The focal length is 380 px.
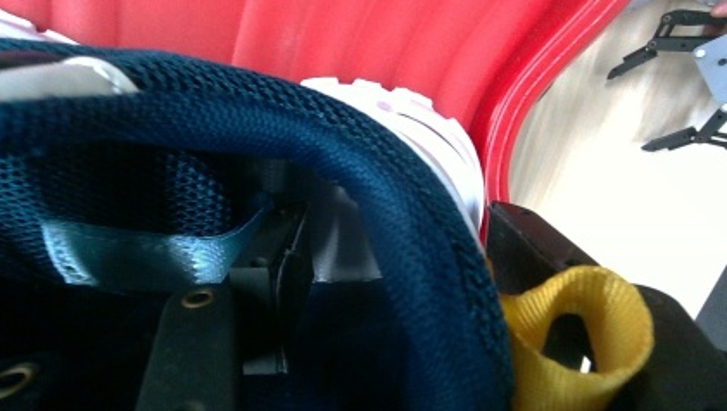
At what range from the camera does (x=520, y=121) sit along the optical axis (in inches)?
5.57

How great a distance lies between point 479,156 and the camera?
0.474 feet

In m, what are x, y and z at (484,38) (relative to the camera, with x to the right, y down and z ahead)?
(0.046, -0.063, 0.141)

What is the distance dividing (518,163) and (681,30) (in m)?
0.182

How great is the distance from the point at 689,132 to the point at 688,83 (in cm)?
5.5

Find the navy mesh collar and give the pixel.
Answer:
(256, 128)

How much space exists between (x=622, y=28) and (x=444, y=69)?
36.0 centimetres

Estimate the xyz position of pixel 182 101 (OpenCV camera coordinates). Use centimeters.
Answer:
(-2.9, -1.7, 5.9)

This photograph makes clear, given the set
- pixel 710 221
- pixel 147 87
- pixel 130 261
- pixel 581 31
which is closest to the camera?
pixel 147 87

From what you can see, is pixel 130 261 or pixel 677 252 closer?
pixel 130 261

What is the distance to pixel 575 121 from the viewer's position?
41.0cm

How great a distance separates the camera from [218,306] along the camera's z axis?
0.217ft

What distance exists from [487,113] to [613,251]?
36.9 cm

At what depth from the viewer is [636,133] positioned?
394 mm

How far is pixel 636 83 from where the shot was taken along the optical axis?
15.28 inches

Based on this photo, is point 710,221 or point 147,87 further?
point 710,221

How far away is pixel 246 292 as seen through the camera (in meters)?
0.073

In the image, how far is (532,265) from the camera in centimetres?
8.0
